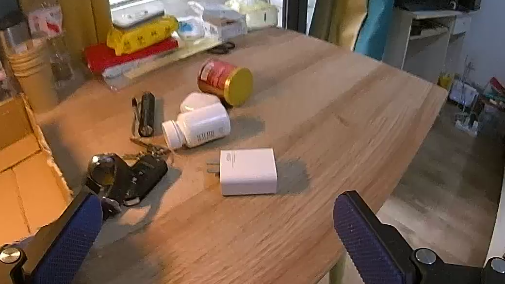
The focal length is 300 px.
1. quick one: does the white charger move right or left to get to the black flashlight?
Left.
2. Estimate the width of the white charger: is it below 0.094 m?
Yep.
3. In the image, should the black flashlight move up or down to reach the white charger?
Down.
